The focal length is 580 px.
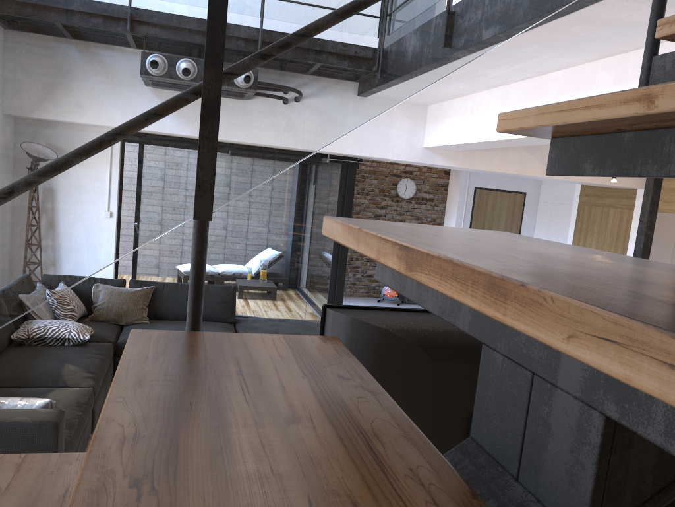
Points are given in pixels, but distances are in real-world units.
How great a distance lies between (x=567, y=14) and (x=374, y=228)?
2.71 m

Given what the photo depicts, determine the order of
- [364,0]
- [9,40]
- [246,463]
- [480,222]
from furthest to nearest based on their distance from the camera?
[480,222] > [364,0] > [9,40] > [246,463]

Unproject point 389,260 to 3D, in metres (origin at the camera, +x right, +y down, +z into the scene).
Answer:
(0.05, 0.00, 0.58)

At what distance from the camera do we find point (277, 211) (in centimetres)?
693

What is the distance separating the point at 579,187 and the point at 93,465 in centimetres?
896

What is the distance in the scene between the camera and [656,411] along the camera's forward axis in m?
0.35

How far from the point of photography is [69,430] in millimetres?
2967

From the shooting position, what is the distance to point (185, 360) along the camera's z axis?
0.72 meters

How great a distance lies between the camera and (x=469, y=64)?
4204 millimetres

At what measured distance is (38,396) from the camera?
129 inches

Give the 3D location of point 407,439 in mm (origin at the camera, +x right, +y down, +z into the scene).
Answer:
(66, 168, 555)

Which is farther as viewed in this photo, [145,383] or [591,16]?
[591,16]

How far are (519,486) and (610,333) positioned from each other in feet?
0.85

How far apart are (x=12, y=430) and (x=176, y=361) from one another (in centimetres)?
222

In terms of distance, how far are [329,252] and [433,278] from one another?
649 cm

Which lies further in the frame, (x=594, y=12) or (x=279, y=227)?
(x=279, y=227)

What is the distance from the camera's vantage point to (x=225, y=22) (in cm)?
85

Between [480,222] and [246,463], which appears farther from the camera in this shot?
[480,222]

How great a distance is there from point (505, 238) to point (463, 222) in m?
9.56

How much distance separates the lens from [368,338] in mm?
930

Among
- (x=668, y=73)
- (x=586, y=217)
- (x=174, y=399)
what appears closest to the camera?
(x=174, y=399)

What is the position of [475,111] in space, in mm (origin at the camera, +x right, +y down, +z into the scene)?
(1252, -1363, 5299)

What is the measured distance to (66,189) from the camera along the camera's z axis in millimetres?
839
